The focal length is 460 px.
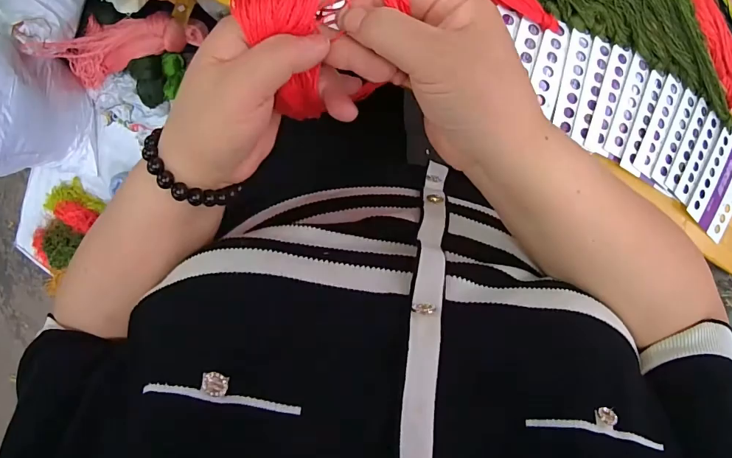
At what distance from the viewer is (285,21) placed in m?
0.212

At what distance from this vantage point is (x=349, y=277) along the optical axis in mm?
245

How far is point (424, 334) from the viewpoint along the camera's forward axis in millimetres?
220

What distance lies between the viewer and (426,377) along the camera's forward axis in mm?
208

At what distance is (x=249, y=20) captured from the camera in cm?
20.8

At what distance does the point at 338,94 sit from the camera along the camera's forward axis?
24.3 centimetres

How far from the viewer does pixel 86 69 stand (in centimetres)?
83.2

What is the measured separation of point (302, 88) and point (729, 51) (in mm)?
422

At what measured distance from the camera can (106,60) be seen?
839mm

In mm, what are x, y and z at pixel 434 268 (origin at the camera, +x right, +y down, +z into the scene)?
(39, 23, 259)

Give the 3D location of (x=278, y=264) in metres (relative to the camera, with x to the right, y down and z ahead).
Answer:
(-0.047, 0.020, 0.243)

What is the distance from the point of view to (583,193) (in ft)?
0.737

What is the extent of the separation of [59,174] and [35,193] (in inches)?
4.84

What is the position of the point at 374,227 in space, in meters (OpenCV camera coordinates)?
(0.005, -0.001, 0.291)

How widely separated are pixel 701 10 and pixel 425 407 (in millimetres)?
424

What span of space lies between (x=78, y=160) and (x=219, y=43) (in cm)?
102.3
